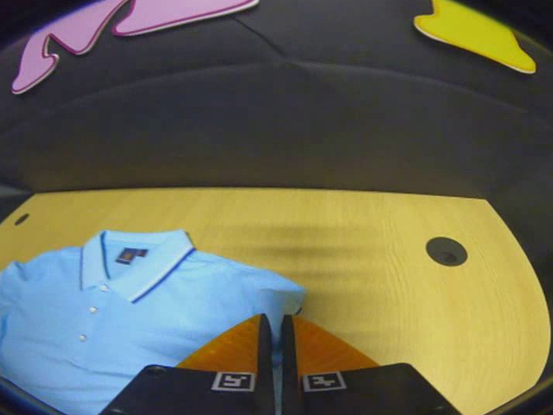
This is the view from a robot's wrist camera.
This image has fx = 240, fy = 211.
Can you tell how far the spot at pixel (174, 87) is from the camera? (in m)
About 0.220 m.
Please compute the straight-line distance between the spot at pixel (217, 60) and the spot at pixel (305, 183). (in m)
Estimated: 0.237 m.
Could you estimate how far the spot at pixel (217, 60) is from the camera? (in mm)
Maybe 193 mm.
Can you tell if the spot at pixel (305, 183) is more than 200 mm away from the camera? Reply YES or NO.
YES
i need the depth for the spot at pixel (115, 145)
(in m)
About 0.287 m.
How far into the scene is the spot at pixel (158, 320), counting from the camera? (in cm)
17.3 cm from the camera.
